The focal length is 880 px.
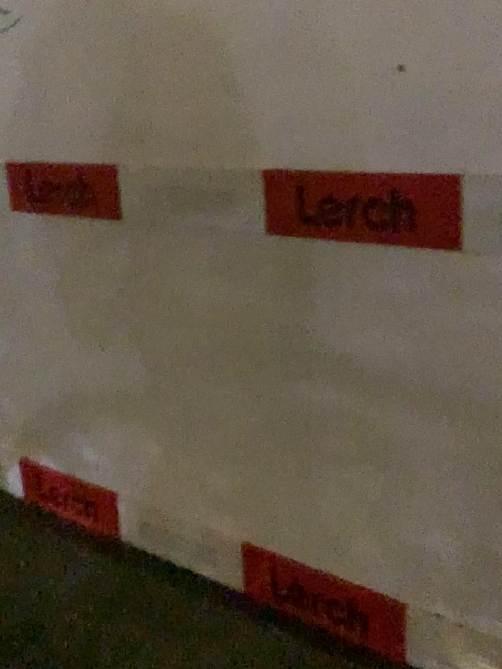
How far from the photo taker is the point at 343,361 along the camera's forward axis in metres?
1.99

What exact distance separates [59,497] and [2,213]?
92 centimetres

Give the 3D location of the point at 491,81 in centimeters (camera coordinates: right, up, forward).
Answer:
(44, 46, 158)

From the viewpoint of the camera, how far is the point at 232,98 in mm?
2006

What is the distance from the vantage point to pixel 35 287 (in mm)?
2709

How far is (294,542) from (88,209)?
1.05 meters

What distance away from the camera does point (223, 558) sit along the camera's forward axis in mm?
2414

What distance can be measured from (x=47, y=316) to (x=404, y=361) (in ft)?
4.15

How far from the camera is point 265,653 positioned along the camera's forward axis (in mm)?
2148

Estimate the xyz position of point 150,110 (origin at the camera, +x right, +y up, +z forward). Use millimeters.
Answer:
(-252, 559, 2193)

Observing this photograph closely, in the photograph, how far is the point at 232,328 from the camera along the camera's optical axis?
2.20m

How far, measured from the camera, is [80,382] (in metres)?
2.69

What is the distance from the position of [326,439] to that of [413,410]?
270 mm

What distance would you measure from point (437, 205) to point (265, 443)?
0.82 meters

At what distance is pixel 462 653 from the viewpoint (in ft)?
6.41

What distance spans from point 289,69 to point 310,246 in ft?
1.27

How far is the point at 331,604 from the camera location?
2.18m

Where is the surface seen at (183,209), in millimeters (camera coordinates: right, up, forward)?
(-169, 312, 2193)
